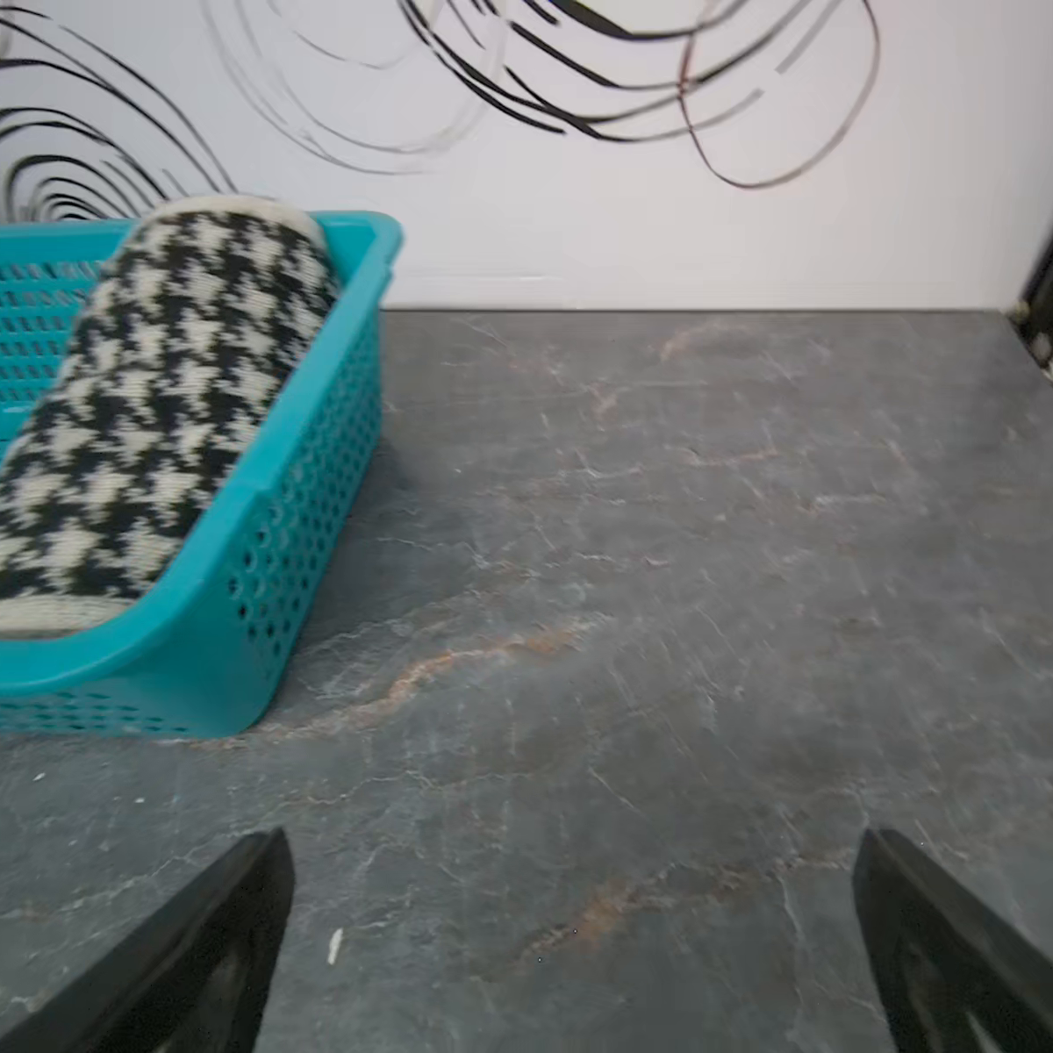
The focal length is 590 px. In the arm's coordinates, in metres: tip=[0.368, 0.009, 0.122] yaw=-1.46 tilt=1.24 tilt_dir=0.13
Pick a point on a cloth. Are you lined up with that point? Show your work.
Cloth: pixel (196, 326)
Where the gripper would land if lowered vertically: (606, 997)
Error right in the image ≈ -0.170 m
Error up in the image ≈ 0.208 m
Image right, in the arm's axes = (cos(yaw), sin(yaw)) = (cos(-1.46), sin(-1.46)) = (0.111, -0.994)
Image up, in the arm's axes = (-sin(yaw), cos(yaw)) = (0.994, 0.111)
Move = error right · image right + error up · image up = -0.170 · (0.111, -0.994) + 0.208 · (0.994, 0.111) = (0.188, 0.192) m
Goal = tip + move = (0.368, 0.009) + (0.188, 0.192) = (0.556, 0.201) m
Distance to move = √(0.188² + 0.192²) = 0.269 m
Lined up (within 0.02 m)? 0.269 ≥ 0.02, so no
